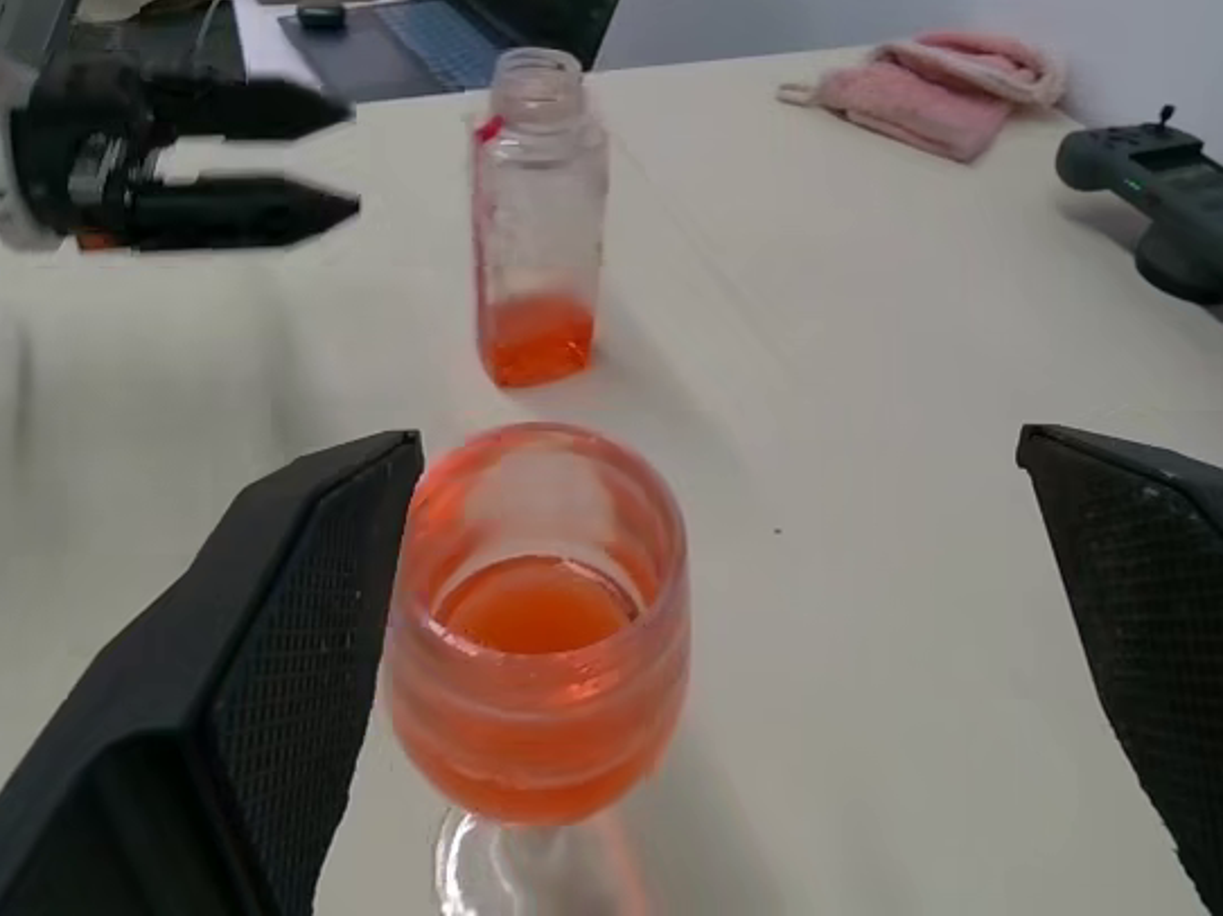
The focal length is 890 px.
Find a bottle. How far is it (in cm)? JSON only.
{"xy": [538, 183], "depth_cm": 36.3}
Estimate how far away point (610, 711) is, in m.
0.17
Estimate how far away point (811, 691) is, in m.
0.33
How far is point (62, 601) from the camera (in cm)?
33.0
